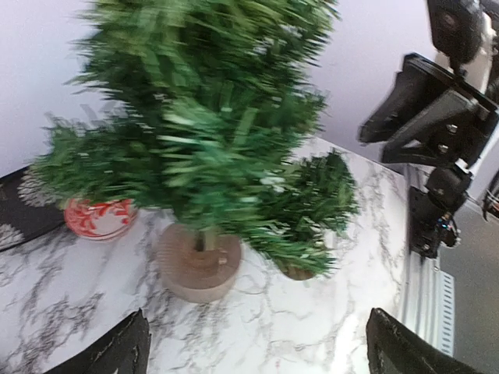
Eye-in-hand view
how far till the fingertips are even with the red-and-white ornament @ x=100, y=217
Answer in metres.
Around 0.246 m.
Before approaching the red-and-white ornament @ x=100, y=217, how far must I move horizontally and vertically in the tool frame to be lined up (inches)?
Left 9.5 in, down 3.9 in.
